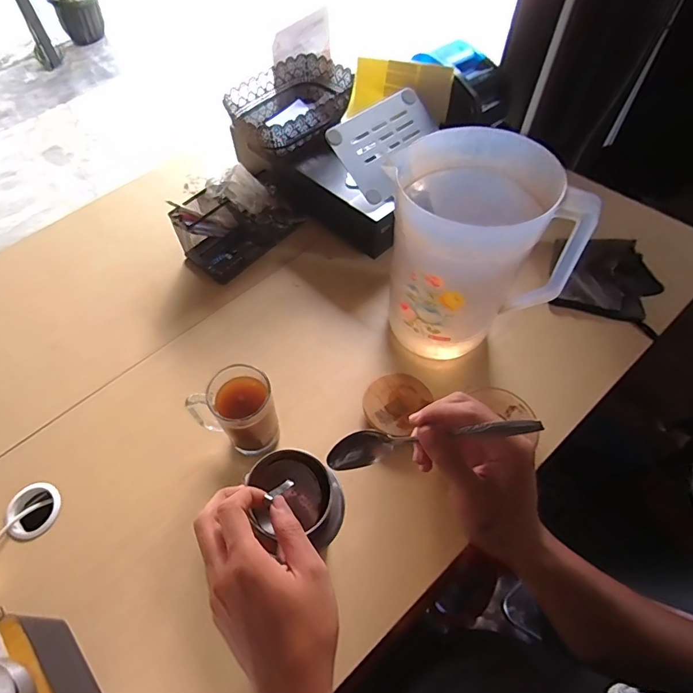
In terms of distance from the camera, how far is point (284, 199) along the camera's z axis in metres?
0.78

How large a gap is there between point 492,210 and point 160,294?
507mm

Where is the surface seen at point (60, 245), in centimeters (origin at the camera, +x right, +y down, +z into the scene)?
(-51.3, -18.0, 73.6)

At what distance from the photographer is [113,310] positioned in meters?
0.67

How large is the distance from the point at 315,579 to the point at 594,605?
0.22m

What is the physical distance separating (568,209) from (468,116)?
1.219 ft

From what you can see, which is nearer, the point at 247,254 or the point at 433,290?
the point at 433,290

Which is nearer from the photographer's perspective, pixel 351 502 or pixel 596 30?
pixel 351 502

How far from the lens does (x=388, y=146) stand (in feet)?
2.29

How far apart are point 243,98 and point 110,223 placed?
327 mm

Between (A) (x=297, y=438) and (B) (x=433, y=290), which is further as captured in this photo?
(A) (x=297, y=438)

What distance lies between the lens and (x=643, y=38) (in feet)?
2.58

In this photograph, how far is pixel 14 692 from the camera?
1.030 ft

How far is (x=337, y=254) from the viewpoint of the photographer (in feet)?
2.38

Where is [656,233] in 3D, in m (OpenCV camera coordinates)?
(0.503, -0.183, 0.766)

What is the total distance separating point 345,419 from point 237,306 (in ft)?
0.83

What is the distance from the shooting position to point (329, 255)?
28.73 inches

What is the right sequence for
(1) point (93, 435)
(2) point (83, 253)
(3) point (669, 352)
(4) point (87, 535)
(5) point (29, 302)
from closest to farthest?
(4) point (87, 535)
(1) point (93, 435)
(5) point (29, 302)
(2) point (83, 253)
(3) point (669, 352)

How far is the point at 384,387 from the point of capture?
1.876 ft

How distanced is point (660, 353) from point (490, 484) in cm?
97.0

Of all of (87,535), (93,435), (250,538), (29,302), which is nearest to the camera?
(250,538)

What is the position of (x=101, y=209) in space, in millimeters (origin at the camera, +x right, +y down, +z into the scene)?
(-476, -264, 807)

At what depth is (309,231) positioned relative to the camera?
75.0 centimetres
